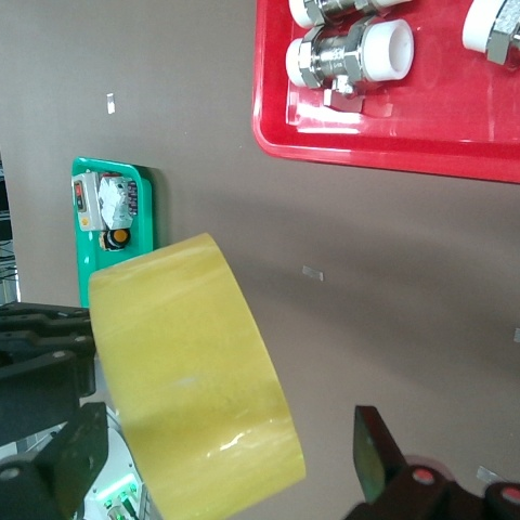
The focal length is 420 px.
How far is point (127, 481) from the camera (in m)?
0.830
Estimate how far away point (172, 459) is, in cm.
15.5
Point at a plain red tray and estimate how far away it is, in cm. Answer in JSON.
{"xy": [466, 116], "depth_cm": 31.0}
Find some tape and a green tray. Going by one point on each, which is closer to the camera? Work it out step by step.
Tape: pixel (191, 378), depth ~ 16.0 cm
Green tray: pixel (92, 259), depth ~ 82.3 cm
Compare the depths: 16.0 < 82.3
Closer to the camera: tape
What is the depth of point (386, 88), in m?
0.352
